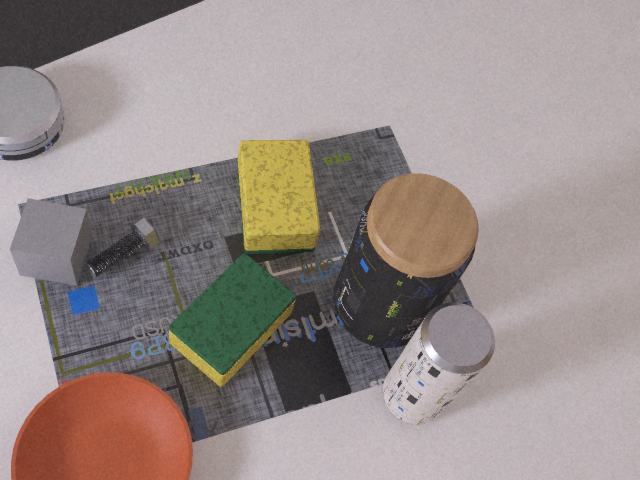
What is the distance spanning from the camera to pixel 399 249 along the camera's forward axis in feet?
1.906

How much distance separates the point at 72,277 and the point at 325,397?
0.229 metres

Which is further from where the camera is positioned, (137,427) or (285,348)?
(285,348)

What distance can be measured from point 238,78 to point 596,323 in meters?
0.411

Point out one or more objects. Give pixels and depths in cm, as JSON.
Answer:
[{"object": "sponge", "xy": [231, 319], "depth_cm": 66.1}, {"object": "block", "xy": [51, 241], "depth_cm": 65.7}]

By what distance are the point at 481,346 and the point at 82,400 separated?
0.999 feet

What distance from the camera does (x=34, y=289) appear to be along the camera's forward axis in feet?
2.252

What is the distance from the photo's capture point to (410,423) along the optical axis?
67.3 cm

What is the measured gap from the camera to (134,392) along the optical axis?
0.642m

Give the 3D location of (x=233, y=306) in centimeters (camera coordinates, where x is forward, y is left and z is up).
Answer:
(66.6, 6.9, -5.3)

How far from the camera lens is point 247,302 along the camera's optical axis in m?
0.670

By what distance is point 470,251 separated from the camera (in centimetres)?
59.0

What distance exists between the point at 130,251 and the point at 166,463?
0.181 m

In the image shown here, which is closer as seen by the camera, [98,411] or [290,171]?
[98,411]

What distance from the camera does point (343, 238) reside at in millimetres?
752

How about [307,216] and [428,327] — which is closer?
[428,327]

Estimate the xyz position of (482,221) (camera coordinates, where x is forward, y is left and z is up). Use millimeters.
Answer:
(783, -153, 17)

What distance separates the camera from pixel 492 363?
71.5cm
